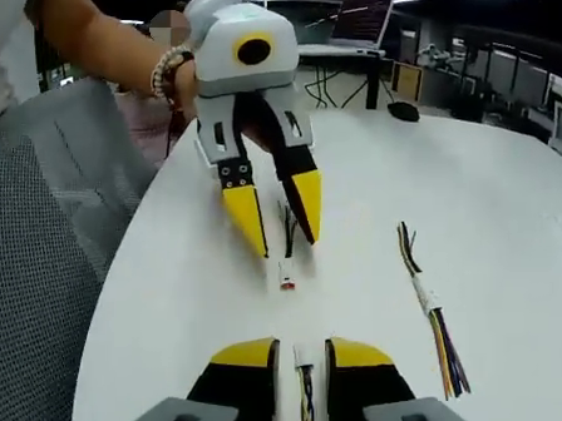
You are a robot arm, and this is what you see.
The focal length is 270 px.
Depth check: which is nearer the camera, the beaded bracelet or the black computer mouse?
beaded bracelet

